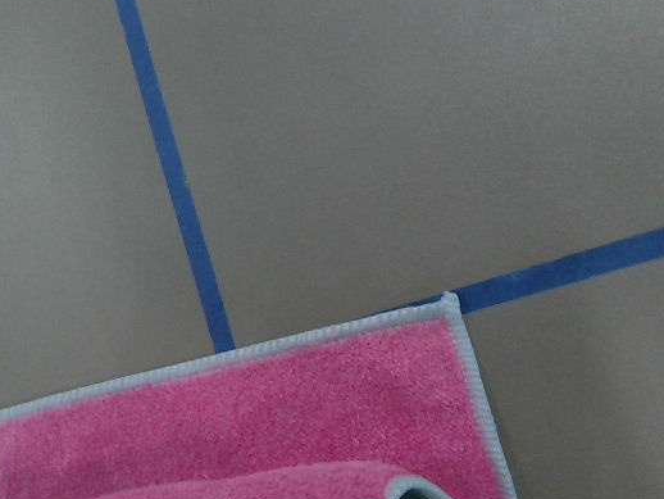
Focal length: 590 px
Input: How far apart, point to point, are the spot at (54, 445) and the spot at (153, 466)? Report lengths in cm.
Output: 5.6 centimetres
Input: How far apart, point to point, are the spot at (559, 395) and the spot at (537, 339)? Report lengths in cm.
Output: 2.2 centimetres
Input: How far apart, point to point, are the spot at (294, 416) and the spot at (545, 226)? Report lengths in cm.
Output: 12.8 centimetres
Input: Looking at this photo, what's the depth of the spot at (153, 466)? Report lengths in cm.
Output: 27.1 centimetres
